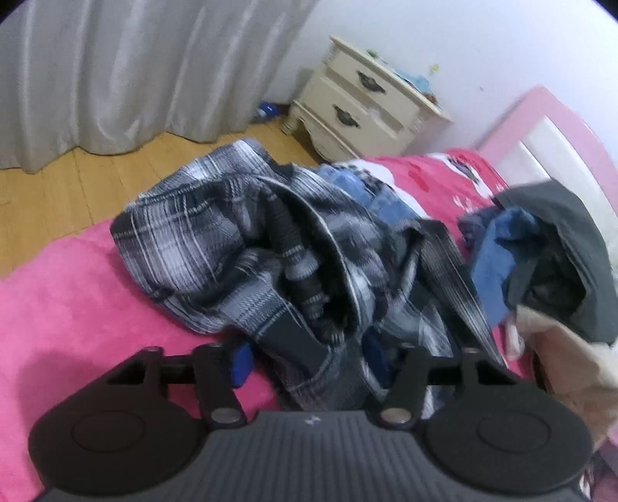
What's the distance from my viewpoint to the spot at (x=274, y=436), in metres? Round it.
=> Roughly 0.05 metres from the viewpoint.
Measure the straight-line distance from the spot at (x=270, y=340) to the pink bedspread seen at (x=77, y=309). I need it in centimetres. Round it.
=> Somewhere around 10 centimetres.
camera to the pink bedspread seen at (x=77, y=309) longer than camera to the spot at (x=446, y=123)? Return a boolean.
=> false
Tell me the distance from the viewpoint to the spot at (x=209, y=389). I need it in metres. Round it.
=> It's 0.07 metres away.
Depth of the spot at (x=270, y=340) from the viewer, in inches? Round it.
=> Looks like 5 inches.
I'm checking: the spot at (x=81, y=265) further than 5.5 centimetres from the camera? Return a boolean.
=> true
